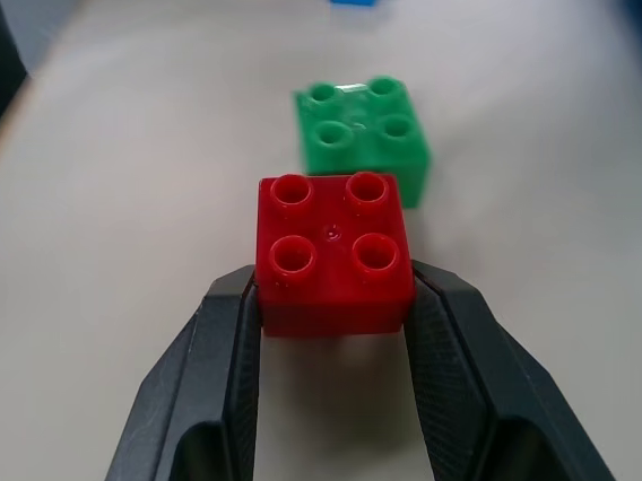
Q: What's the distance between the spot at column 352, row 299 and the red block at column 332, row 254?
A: 10mm
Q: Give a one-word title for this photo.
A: Grasp
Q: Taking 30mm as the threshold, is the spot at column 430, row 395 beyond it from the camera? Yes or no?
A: yes
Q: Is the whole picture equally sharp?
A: No, the nearest parts are fairly sharp while the background is blurry.
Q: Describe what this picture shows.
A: A dark gripper holds a red toy block above a pale surface, with a green block just behind it and a bit of something blue at the top edge.
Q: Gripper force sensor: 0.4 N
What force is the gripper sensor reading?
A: 0.4 N
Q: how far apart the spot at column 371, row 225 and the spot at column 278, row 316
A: 26mm
